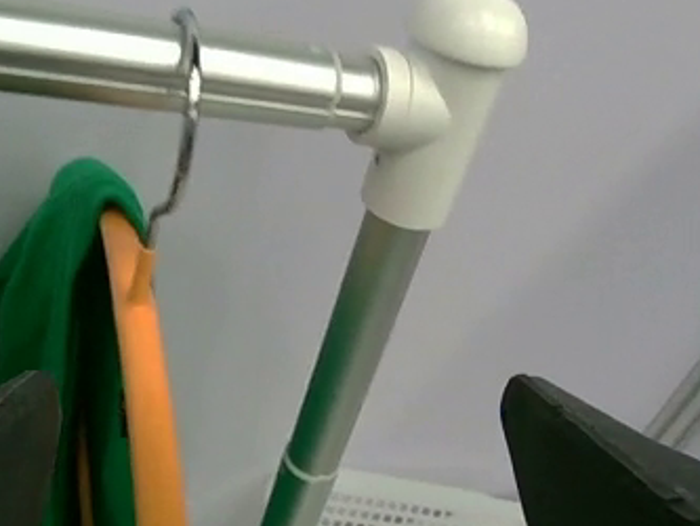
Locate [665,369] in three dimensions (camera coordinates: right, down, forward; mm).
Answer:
(314, 107, 834)

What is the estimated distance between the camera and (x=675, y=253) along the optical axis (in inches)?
27.83

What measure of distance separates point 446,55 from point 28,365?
0.247m

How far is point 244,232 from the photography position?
0.499m

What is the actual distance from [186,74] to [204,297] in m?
0.353

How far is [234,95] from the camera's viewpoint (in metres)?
0.184

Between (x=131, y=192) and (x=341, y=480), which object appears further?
(x=341, y=480)

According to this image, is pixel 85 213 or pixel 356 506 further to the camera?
pixel 356 506

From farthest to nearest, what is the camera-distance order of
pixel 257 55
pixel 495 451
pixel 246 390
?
pixel 495 451
pixel 246 390
pixel 257 55

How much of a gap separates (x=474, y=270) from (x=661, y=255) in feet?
0.620

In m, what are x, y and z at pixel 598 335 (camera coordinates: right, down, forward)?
(0.220, 0.065, 0.742)

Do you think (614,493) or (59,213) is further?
(59,213)

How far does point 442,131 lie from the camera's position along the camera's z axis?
0.209 meters

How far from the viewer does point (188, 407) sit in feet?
1.902

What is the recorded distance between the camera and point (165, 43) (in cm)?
17.6

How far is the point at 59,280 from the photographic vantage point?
0.298 meters

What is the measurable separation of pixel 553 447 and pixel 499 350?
576 mm

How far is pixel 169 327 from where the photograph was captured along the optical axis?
0.523m

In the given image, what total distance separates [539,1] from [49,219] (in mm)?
313

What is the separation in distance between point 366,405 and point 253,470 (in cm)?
10.7

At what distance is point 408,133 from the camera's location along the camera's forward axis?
0.206 m

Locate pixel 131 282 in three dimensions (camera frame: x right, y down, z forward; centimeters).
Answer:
(-6.2, 0.6, 22.9)

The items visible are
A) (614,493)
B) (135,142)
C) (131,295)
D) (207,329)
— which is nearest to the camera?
(614,493)
